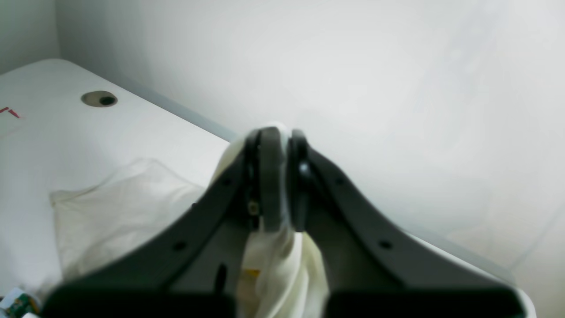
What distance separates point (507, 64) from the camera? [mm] 448mm
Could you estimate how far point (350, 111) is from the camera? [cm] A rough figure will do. 59cm
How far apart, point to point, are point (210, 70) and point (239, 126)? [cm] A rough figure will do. 17cm
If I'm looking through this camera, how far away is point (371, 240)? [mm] 60mm
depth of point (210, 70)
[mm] 674mm
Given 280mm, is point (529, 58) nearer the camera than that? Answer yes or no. No
